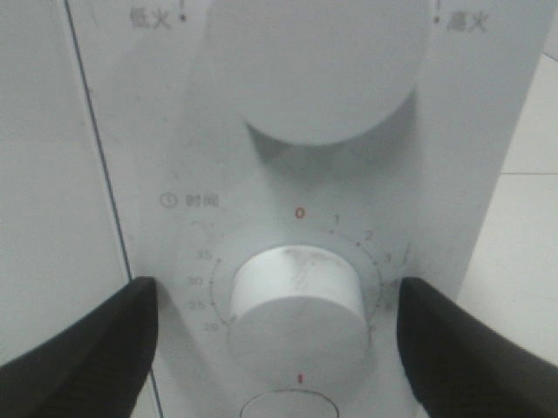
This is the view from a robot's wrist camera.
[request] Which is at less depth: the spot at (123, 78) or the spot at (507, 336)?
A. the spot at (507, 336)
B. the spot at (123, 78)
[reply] B
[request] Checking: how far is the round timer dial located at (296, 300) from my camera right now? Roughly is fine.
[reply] 4 inches
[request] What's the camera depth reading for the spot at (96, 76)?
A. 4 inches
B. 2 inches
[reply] A
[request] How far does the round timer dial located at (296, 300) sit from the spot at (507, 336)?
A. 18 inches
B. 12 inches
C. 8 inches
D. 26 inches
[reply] C
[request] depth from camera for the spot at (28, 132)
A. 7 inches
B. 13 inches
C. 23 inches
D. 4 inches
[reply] D
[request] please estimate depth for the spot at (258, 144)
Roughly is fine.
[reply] 4 inches
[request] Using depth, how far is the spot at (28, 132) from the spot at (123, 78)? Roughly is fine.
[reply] 1 inch
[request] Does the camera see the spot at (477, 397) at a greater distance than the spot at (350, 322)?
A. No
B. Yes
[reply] A
